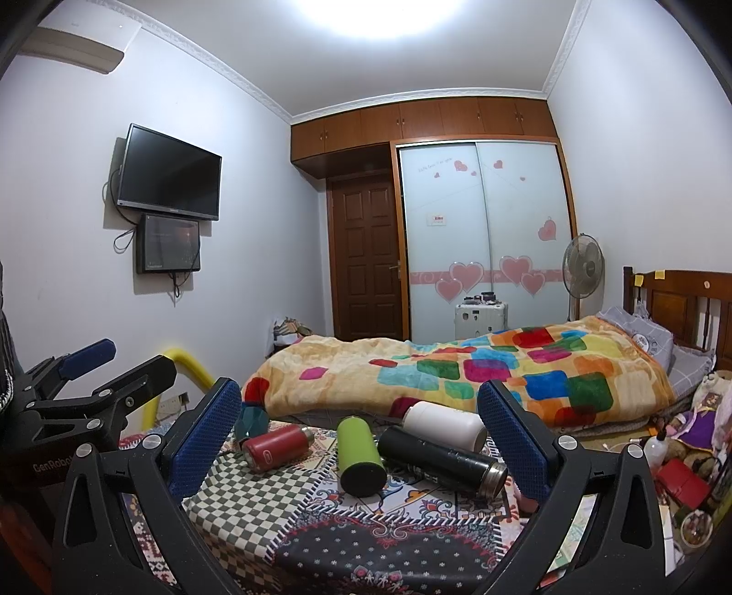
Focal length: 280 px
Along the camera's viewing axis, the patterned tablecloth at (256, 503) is 31.3 centimeters out.
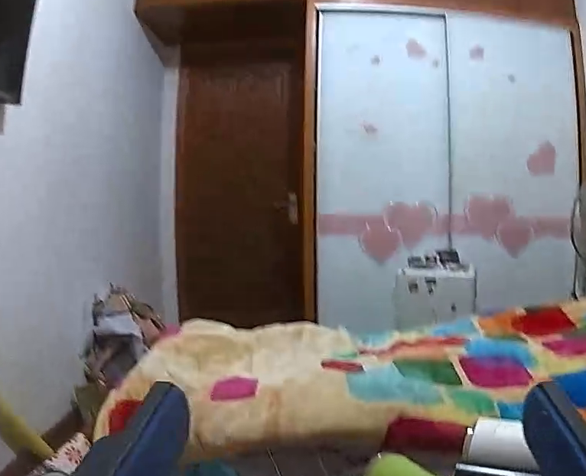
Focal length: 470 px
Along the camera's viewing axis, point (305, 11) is 249.3 centimeters out.
